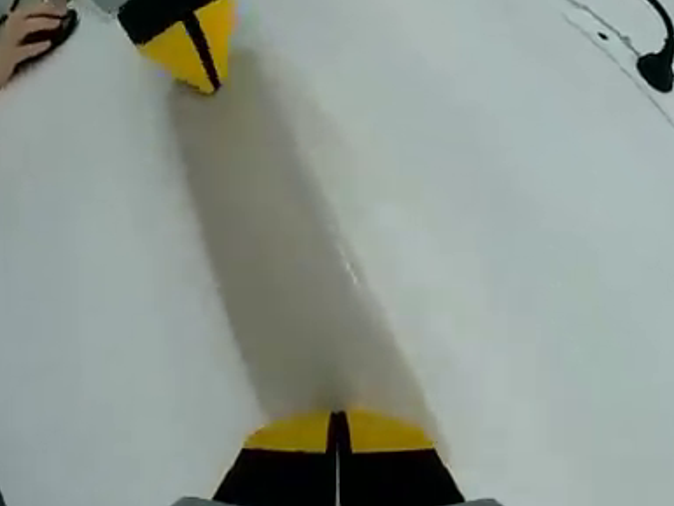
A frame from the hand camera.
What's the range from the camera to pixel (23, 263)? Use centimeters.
About 19.2 centimeters.
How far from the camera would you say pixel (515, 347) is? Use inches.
About 5.9 inches.
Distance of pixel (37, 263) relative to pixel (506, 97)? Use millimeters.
About 323 millimeters.
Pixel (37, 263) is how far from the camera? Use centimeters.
About 19.0 centimeters.
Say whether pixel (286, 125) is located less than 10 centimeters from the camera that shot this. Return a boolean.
False
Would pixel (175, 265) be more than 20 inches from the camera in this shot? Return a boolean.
False
